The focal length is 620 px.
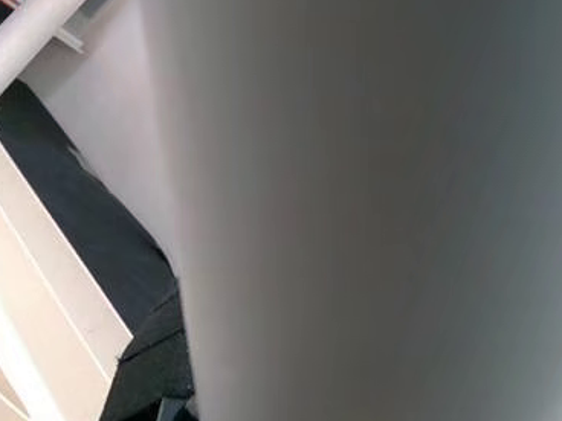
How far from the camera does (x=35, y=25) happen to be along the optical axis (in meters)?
0.495

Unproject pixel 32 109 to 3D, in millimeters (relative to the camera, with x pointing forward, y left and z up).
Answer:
(729, 292, 120)

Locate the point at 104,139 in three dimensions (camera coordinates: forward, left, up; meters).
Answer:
(0.743, 0.211, 0.085)

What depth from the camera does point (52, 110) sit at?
0.770m

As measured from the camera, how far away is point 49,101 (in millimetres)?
772

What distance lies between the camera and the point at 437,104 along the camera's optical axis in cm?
4.1

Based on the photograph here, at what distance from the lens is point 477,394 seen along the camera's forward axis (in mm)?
52

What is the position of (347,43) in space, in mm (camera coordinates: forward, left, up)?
(40, -4, 11)

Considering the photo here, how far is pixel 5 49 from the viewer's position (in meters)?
0.493

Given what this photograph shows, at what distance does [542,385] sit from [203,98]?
0.121 ft

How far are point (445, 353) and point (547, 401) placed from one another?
0.039 ft

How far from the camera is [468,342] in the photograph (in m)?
0.049

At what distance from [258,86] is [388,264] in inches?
0.65

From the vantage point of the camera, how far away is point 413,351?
5.0 centimetres

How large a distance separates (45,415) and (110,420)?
0.272m

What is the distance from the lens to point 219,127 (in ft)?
0.155

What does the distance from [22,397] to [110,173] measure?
45.0 cm

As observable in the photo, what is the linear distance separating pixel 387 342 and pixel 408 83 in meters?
0.021
